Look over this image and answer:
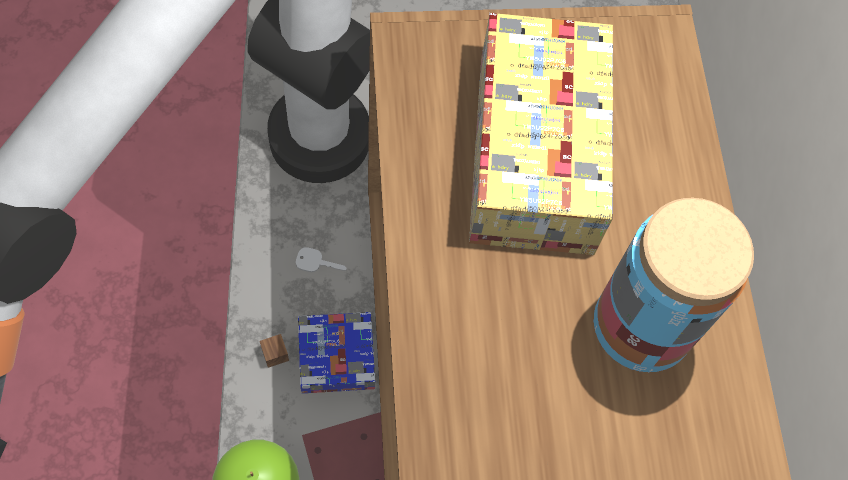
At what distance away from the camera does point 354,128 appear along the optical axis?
46.16 inches

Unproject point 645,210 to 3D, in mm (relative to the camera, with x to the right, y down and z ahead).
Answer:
(174, -23, 822)

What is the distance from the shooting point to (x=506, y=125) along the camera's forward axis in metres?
0.772

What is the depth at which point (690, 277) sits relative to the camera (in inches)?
25.19

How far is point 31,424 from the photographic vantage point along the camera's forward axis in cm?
166.4

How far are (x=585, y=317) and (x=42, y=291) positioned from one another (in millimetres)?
1237

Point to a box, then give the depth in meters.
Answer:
[336,352], 1.071 meters

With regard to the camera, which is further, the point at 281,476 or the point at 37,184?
the point at 281,476

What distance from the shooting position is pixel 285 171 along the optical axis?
117.9 cm

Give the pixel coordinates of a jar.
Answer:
[673,284]

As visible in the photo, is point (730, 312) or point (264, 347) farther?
point (264, 347)

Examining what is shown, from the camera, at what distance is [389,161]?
2.716 ft

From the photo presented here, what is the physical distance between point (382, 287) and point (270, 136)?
21.3 centimetres

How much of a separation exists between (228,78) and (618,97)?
3.998ft

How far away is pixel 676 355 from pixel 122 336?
1.210 m

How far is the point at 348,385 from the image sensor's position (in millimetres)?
1065

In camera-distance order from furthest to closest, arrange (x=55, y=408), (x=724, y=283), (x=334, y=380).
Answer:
(x=55, y=408) → (x=334, y=380) → (x=724, y=283)

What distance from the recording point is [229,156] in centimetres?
188.2

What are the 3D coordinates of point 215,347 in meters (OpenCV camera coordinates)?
(-0.345, 0.178, 1.733)
